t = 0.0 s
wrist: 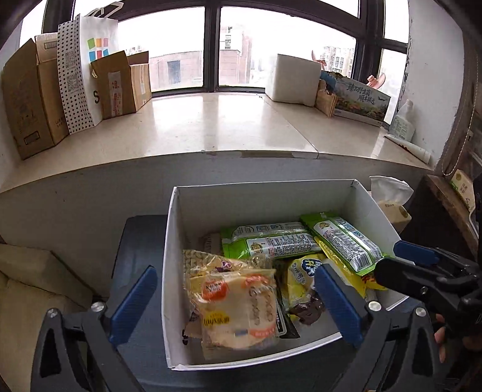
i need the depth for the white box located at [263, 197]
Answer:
Maybe 269 millimetres.
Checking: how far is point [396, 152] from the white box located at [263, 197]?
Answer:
About 486 millimetres, straight-line.
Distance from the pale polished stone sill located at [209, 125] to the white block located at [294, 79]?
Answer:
Close to 389 millimetres.
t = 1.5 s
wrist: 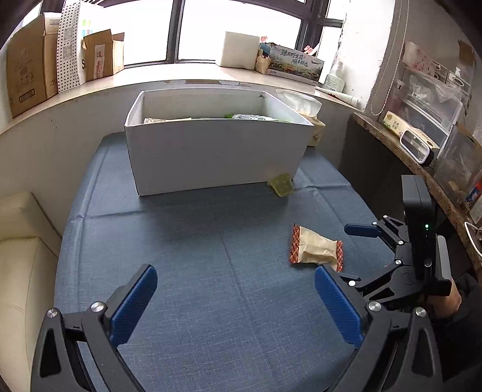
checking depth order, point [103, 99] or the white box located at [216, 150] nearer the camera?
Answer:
the white box located at [216, 150]
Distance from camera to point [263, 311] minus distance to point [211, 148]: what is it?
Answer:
Approximately -77 millimetres.
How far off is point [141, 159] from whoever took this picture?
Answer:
Maybe 232 millimetres.
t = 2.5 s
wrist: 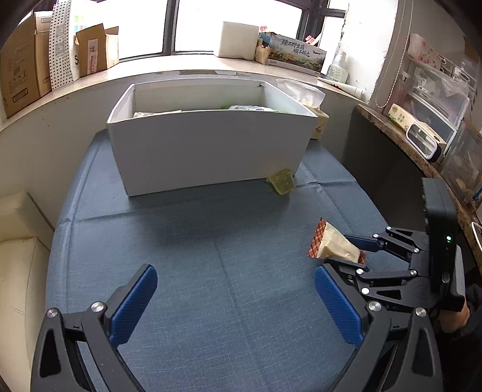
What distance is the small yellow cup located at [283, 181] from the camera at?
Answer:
About 292 millimetres from the camera.
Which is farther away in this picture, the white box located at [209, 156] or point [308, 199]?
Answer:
My answer is point [308, 199].
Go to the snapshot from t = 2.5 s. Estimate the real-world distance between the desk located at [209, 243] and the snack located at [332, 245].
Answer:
Somewhere around 147 millimetres.
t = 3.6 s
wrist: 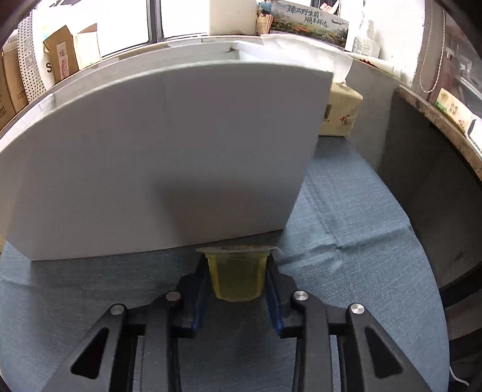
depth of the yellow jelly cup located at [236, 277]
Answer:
Roughly 103 millimetres.
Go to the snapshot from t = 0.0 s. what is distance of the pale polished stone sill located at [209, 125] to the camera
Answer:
Roughly 383 millimetres.
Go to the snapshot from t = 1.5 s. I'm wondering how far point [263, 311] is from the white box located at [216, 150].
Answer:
Around 217 millimetres, point to point.
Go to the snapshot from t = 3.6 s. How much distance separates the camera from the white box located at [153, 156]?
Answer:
Around 72 millimetres.
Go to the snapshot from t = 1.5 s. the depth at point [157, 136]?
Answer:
About 218 millimetres from the camera.
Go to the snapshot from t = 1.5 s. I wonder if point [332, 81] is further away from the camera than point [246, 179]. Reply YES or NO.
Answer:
YES
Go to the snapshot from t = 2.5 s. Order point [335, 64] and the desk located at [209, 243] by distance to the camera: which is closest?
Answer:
The desk located at [209, 243] is the nearer one.
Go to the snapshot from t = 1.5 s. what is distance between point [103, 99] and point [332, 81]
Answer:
Close to 874 millimetres.
